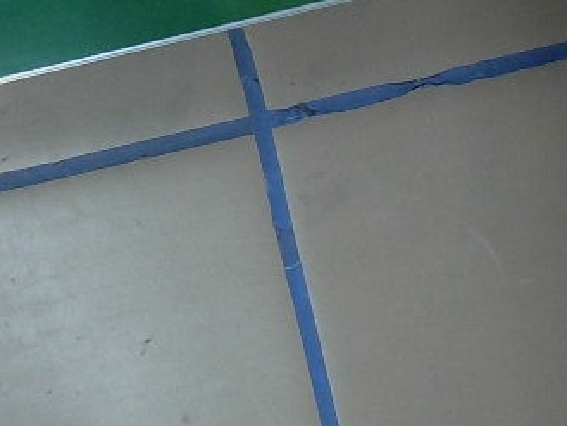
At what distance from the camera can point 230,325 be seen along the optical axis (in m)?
0.475

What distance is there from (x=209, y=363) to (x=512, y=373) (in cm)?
18.1

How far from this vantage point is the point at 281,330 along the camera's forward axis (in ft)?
1.557

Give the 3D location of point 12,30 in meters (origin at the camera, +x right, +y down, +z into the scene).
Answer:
(-0.126, -0.086, 0.375)

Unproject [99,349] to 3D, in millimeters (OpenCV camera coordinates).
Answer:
(-110, 81, 481)

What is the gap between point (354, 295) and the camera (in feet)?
1.539

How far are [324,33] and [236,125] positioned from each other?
0.234 feet

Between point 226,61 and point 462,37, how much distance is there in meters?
0.133

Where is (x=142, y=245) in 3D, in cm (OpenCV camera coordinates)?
(-8.2, 1.9, 46.8)

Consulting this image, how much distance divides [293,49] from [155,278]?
0.156 m

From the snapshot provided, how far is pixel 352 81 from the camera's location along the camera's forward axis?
0.447 meters

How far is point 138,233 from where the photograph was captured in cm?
46.7

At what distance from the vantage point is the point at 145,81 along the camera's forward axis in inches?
17.76

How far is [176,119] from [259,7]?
0.353 feet

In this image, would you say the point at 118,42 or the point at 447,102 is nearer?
the point at 118,42

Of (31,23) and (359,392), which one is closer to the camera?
(31,23)

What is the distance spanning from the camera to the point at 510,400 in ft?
1.565

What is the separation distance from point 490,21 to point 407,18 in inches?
1.81

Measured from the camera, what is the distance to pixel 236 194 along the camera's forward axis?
0.461 meters

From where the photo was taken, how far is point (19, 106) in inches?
17.95

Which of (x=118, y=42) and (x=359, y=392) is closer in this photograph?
(x=118, y=42)
